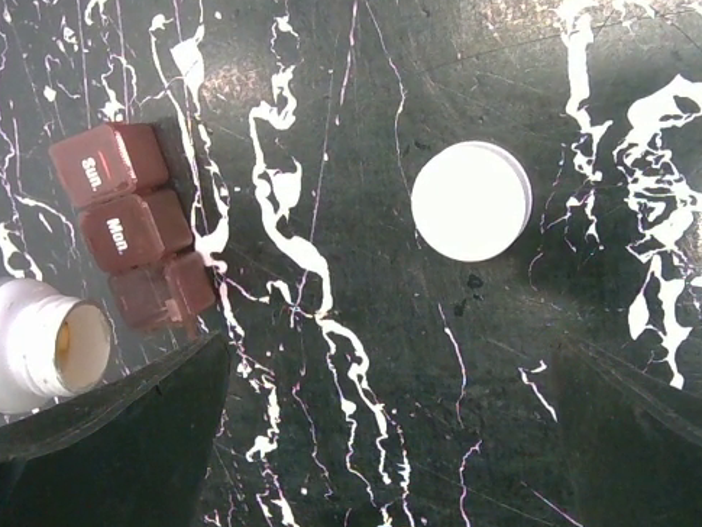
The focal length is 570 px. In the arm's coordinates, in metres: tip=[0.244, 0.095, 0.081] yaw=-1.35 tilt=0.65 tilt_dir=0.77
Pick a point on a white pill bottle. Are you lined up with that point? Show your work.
White pill bottle: pixel (18, 345)
Spot straight below the gripper: (457, 269)
Error right in the picture ≈ -0.132 m
Error up in the picture ≈ -0.020 m
Picture right, in the arm's axes = (cos(yaw), sin(yaw)) = (cos(-1.35), sin(-1.35)) = (0.219, -0.976)
Picture up, in the arm's axes = (-sin(yaw), cos(yaw)) = (0.976, 0.219)
Move = error right × picture right + error up × picture up = -0.132 × (0.219, -0.976) + (-0.020) × (0.976, 0.219) = (-0.048, 0.124) m
New position = tip + move = (0.244, 0.095) + (-0.048, 0.124) = (0.196, 0.219) m
Length of the move = √((-0.048)² + 0.124²) = 0.133 m
Lined up (within 0.02 m)? 0.133 ≥ 0.02, so no
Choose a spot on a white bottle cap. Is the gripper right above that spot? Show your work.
White bottle cap: pixel (471, 193)
Spot straight below the gripper: (457, 269)
Error right in the picture ≈ 0.007 m
Error up in the picture ≈ 0.030 m
Picture right, in the arm's axes = (cos(yaw), sin(yaw)) = (cos(-1.35), sin(-1.35)) = (0.219, -0.976)
Picture up, in the arm's axes = (-sin(yaw), cos(yaw)) = (0.976, 0.219)
Move = error right × picture right + error up × picture up = 0.007 × (0.219, -0.976) + 0.030 × (0.976, 0.219) = (0.031, 0.000) m
New position = tip + move = (0.244, 0.095) + (0.031, 0.000) = (0.275, 0.095) m
Length of the move = √(0.031² + 0.000²) = 0.031 m
Lined up (within 0.02 m)? 0.031 ≥ 0.02, so no
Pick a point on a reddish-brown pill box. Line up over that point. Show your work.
Reddish-brown pill box: pixel (113, 159)
Spot straight below the gripper: (457, 269)
Error right in the picture ≈ -0.133 m
Error up in the picture ≈ 0.036 m
Picture right, in the arm's axes = (cos(yaw), sin(yaw)) = (cos(-1.35), sin(-1.35)) = (0.219, -0.976)
Picture up, in the arm's axes = (-sin(yaw), cos(yaw)) = (0.976, 0.219)
Move = error right × picture right + error up × picture up = -0.133 × (0.219, -0.976) + 0.036 × (0.976, 0.219) = (0.006, 0.138) m
New position = tip + move = (0.244, 0.095) + (0.006, 0.138) = (0.250, 0.233) m
Length of the move = √(0.006² + 0.138²) = 0.138 m
Lined up before the move (within 0.02 m)? 0.138 ≥ 0.02, so no
